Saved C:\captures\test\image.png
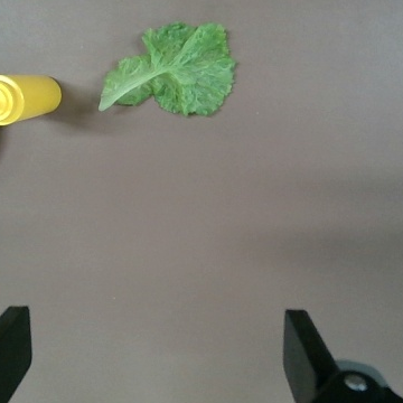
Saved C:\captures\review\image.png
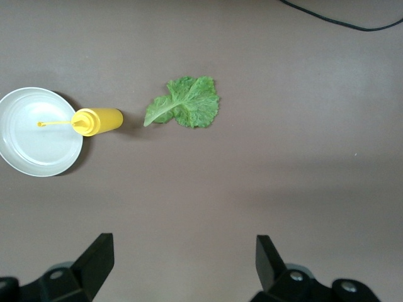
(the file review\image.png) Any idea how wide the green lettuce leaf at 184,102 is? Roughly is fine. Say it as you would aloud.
One hundred forty-two millimetres
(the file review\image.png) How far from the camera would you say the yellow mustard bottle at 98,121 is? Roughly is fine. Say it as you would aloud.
Four hundred eighteen millimetres
